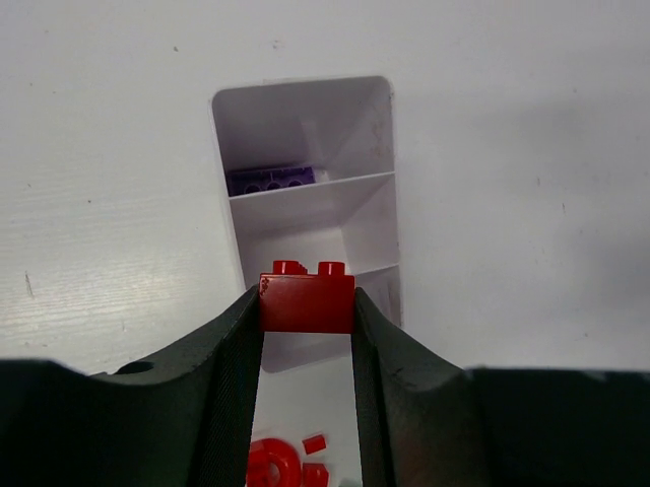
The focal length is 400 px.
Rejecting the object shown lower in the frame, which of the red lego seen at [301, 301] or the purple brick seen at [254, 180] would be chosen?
the purple brick
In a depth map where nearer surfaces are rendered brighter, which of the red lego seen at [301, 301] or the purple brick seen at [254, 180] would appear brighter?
the red lego
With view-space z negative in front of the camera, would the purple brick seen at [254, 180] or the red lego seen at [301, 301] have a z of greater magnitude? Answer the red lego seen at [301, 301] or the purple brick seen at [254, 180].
the purple brick
